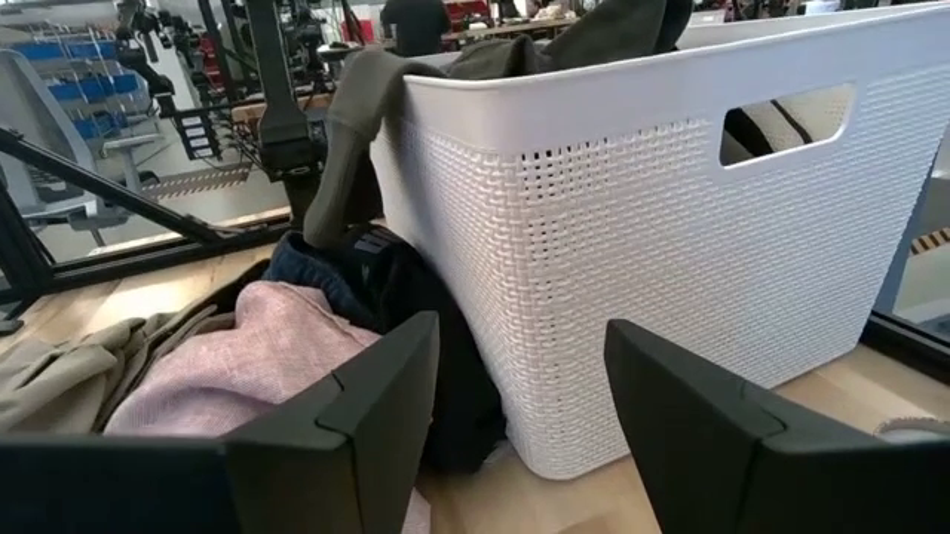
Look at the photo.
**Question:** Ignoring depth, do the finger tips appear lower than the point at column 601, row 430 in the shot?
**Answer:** no

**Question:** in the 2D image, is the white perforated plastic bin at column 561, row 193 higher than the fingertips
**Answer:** yes

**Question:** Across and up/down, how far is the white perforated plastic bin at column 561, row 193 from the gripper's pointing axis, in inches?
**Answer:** right 0.8 inches and up 0.8 inches

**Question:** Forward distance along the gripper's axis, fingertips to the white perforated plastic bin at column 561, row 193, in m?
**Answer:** 0.072 metres

